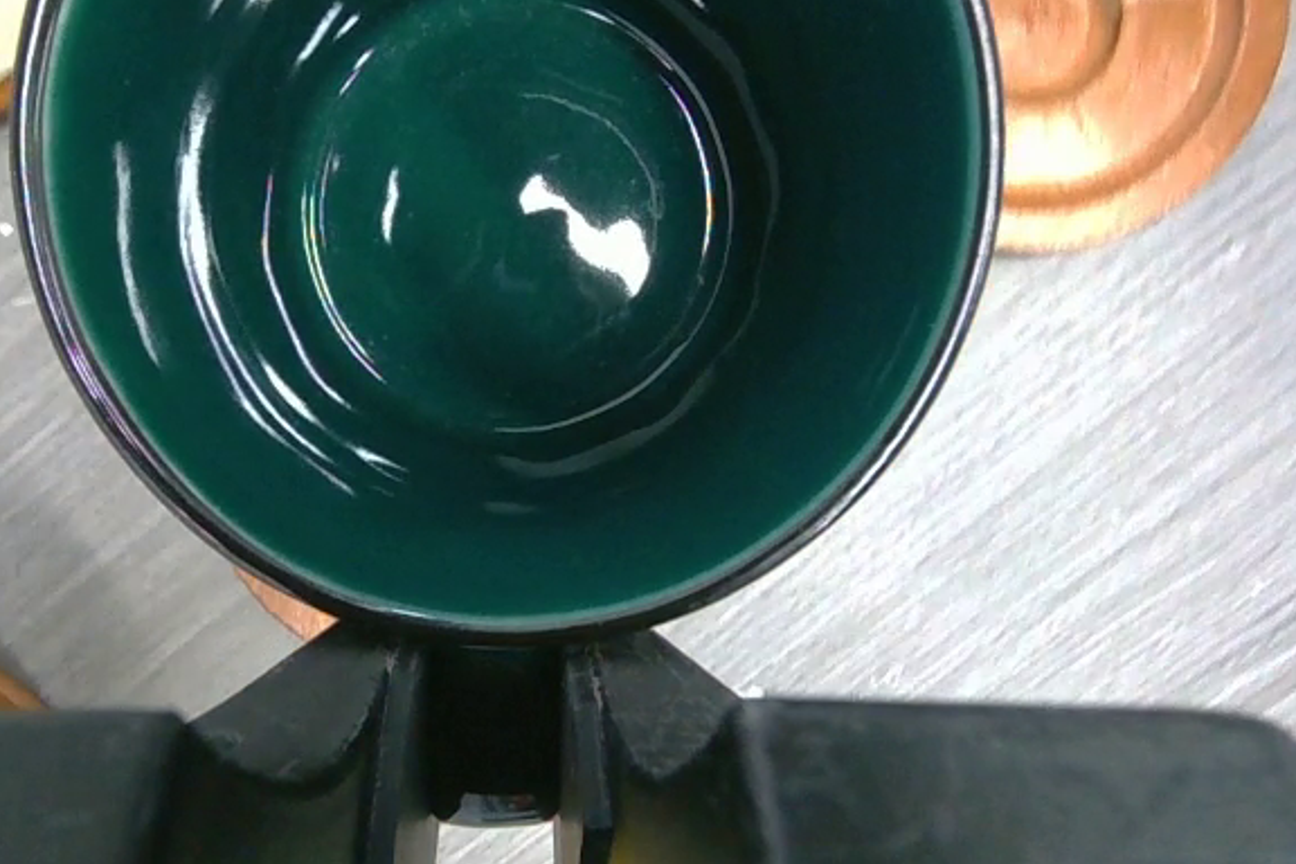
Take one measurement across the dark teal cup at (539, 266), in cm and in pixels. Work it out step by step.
True size ≈ 9.1 cm
Edge pixels: (30, 266), (986, 266)
Size in the image = 986 - 30 = 956 px
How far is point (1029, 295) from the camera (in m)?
0.24
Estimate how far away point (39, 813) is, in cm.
3.2
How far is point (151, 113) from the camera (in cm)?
10.6
